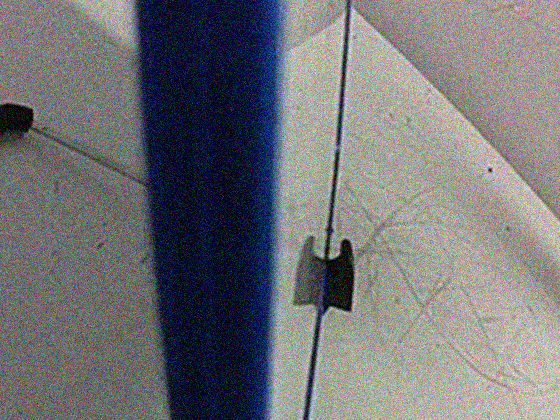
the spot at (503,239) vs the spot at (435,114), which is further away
Farther: the spot at (435,114)
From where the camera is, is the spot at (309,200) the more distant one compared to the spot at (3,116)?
yes
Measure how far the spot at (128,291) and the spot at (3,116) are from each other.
About 3.5 inches, straight-line.
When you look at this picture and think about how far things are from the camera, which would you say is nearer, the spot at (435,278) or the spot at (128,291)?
The spot at (128,291) is closest.
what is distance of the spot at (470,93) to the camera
It's roughly 27.3 inches from the lens.
